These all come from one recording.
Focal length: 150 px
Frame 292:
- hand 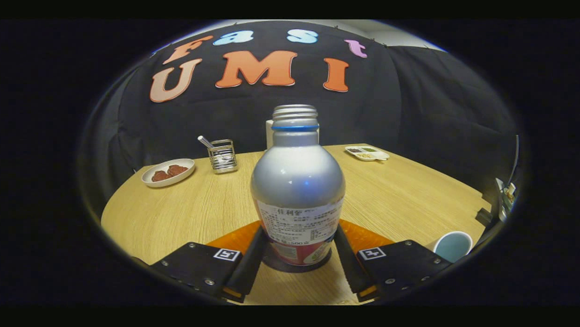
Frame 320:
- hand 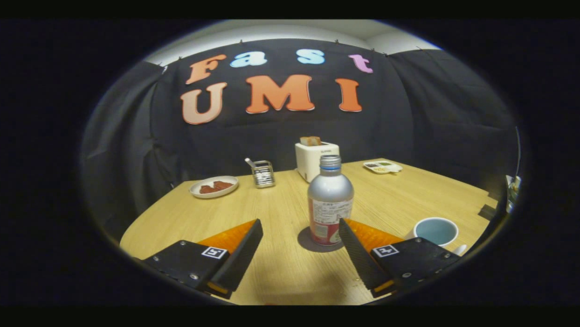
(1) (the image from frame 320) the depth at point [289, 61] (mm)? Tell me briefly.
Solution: Depth: 582 millimetres.
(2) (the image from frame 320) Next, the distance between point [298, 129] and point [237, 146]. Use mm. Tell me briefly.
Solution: approx 302 millimetres
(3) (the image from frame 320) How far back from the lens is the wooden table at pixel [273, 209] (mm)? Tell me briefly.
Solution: Roughly 359 millimetres.
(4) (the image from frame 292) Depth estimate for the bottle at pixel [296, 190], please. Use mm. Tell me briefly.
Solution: Looks like 77 millimetres.
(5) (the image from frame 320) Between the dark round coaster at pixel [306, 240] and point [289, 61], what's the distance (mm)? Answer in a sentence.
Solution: My estimate is 795 millimetres.
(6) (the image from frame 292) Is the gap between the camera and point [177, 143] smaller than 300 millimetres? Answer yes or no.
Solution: No.
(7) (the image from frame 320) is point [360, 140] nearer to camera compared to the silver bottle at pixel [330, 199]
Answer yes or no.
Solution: No.
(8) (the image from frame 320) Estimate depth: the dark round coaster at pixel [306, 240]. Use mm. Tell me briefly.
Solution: About 233 millimetres from the camera.
